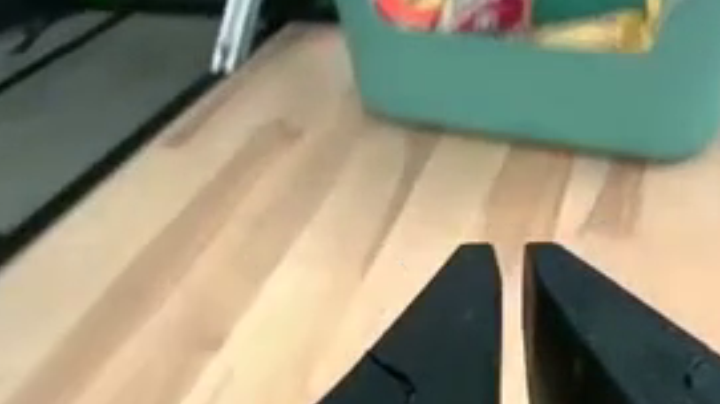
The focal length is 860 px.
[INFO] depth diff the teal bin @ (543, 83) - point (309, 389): 13.6 cm
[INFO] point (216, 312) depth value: 42.5 cm
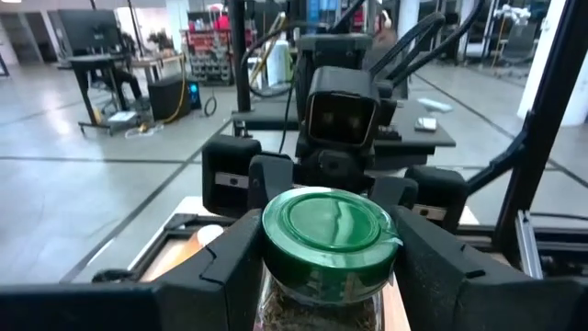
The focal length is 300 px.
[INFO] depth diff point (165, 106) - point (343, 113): 421.9 cm
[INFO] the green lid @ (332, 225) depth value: 9.6 cm
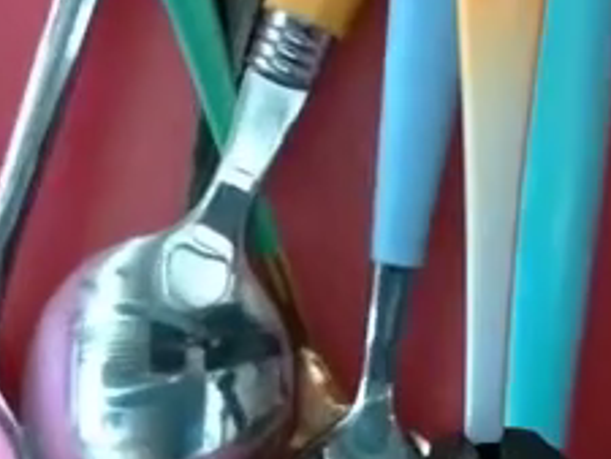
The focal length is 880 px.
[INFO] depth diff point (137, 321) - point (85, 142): -2.0 cm
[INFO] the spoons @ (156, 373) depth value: 13.2 cm
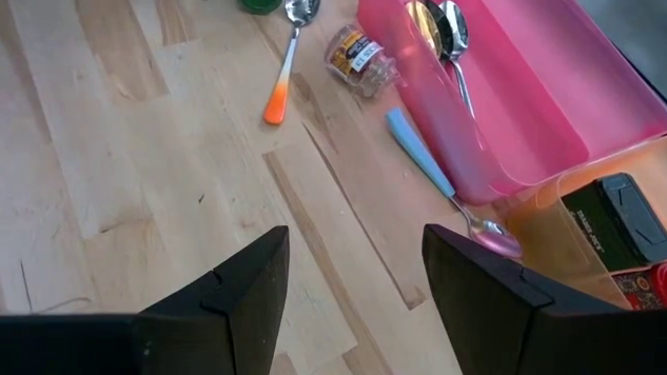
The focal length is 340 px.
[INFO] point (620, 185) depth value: 21.9 cm
